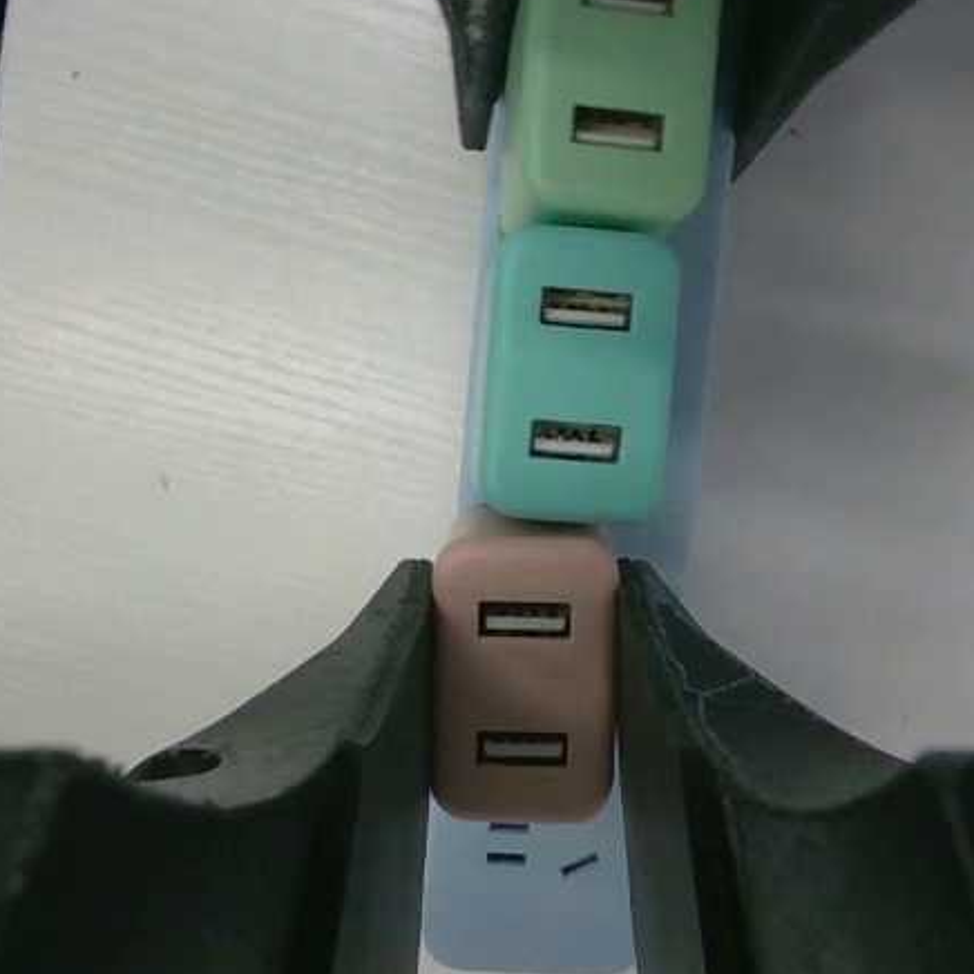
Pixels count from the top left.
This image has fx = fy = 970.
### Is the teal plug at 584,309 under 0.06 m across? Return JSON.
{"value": true}

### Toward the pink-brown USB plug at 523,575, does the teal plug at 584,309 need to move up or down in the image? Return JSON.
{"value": "down"}

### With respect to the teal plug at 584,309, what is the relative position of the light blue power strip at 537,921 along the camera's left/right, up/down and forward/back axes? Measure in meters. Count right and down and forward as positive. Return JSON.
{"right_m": -0.006, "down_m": 0.097, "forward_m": 0.029}

